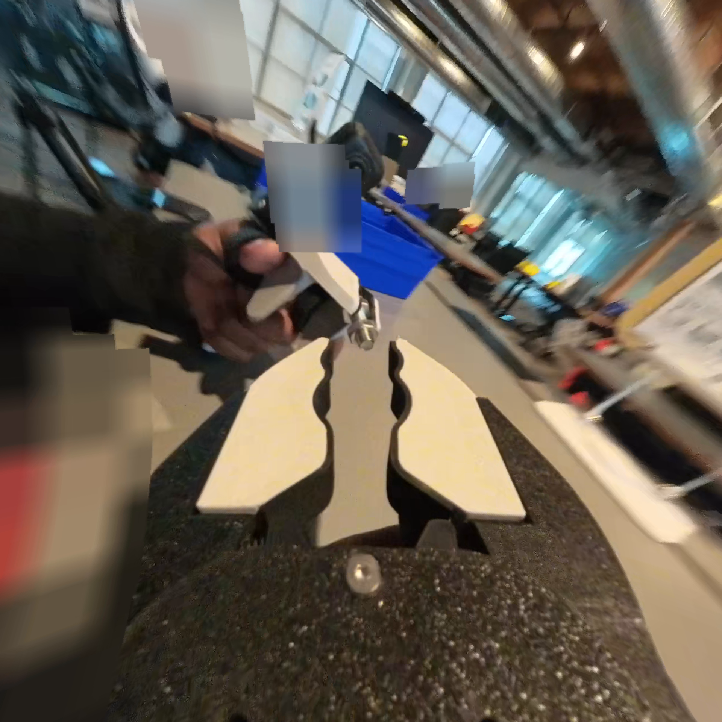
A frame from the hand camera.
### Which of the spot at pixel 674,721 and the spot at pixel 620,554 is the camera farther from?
the spot at pixel 620,554

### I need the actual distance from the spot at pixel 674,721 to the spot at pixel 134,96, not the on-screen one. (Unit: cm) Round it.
336cm

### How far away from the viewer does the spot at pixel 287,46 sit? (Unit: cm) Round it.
498cm

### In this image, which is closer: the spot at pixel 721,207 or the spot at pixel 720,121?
the spot at pixel 720,121

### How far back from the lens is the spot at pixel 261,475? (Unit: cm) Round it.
7cm

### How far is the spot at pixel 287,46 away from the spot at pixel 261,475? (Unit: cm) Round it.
724cm

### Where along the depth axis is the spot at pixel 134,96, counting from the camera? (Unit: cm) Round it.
219cm

